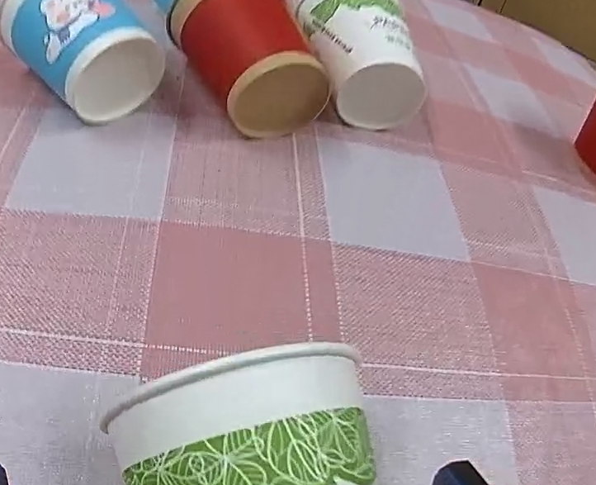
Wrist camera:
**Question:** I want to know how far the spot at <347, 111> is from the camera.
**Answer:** Somewhere near 292 mm.

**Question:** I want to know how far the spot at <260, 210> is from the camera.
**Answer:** Somewhere near 240 mm.

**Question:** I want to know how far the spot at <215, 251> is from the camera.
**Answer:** Somewhere near 217 mm.

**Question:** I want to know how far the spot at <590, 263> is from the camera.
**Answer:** Somewhere near 289 mm.

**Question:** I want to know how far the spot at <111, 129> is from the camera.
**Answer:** Somewhere near 254 mm.

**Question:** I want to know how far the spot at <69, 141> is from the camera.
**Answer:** Somewhere near 241 mm.

